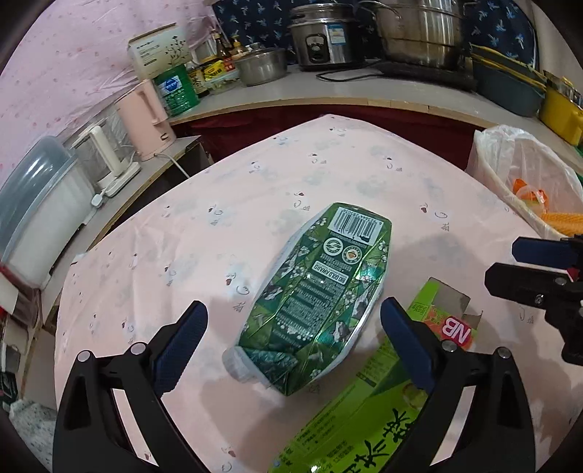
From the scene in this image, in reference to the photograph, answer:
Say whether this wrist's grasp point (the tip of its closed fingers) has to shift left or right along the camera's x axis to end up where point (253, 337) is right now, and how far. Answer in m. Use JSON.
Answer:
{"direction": "left", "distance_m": 0.022}

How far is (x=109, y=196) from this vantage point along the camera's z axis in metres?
0.481

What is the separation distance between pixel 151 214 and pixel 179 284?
0.565 ft

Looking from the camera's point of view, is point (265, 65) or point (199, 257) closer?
point (199, 257)

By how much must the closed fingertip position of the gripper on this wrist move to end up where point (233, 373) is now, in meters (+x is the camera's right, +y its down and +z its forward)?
(-0.043, 0.066, 0.006)

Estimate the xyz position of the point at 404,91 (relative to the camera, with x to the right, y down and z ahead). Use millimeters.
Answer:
(230, -297, 349)

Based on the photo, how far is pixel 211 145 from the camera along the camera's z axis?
72.8 centimetres

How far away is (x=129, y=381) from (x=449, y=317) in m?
0.162

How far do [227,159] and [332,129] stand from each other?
17.5 centimetres

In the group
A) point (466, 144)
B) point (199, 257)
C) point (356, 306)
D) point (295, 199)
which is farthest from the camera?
point (466, 144)

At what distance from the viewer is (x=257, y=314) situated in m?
0.124

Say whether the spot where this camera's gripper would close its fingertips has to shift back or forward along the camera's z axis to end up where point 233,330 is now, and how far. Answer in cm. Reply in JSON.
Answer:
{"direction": "forward", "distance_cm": 3.0}

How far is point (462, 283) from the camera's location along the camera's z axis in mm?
136

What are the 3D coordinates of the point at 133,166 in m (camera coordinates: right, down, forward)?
(-0.471, -0.207, 0.523)

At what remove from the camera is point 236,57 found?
2.476ft

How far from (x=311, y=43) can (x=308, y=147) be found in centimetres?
51.5

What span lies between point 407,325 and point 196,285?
0.181m

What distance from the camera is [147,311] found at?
0.617 ft

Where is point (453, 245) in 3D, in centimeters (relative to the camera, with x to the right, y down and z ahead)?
(14.0, 0.8, 15.8)

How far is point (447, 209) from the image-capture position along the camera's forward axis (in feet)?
0.598

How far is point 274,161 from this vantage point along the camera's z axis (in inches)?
11.88

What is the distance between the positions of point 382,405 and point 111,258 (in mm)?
382

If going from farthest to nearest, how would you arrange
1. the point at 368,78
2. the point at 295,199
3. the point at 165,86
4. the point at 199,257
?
the point at 165,86 > the point at 368,78 > the point at 295,199 > the point at 199,257

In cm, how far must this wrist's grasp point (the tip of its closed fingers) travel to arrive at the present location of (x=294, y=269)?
1.6

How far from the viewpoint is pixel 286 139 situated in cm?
33.6

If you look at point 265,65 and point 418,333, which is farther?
point 265,65

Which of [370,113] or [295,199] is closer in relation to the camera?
[295,199]
